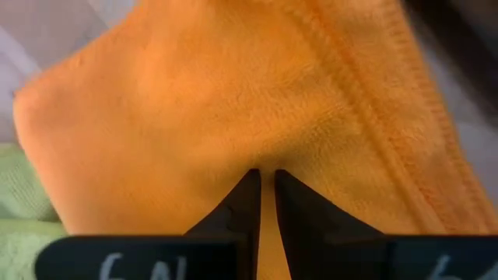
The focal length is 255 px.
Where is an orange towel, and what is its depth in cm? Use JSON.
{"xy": [233, 101], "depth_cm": 11.0}
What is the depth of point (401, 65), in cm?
9.6
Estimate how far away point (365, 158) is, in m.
0.106
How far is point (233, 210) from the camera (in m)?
0.070
